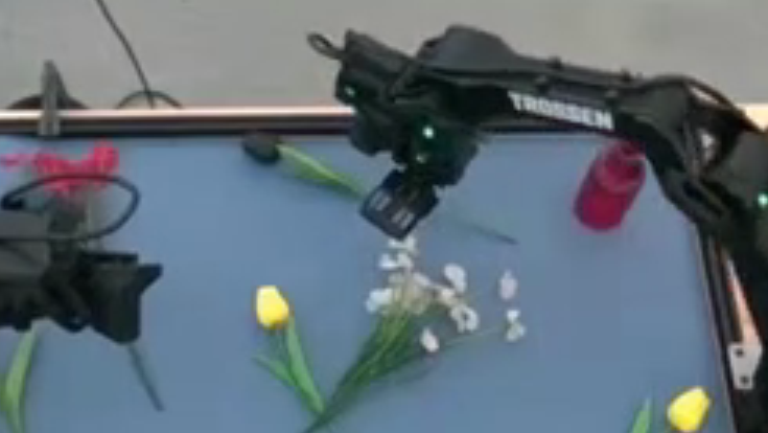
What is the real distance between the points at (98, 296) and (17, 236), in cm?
9.6
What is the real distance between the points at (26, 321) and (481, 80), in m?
0.429
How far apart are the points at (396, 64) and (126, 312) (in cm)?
33.5
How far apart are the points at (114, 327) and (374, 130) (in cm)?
34.4
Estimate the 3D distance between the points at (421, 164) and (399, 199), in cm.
4.1
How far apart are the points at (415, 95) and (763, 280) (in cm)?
33.0
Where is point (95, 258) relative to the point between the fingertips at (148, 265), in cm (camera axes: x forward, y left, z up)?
-1.5, 4.7, 0.6
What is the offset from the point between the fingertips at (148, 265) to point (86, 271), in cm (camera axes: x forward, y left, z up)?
-8.5, 3.9, -0.6
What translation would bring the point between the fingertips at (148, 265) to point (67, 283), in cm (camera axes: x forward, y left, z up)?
-9.1, 5.4, -1.7
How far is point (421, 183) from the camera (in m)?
1.031
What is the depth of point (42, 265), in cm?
82.7
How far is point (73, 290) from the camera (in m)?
0.853
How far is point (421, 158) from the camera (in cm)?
97.9
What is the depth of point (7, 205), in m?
0.860
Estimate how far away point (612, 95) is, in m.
0.777
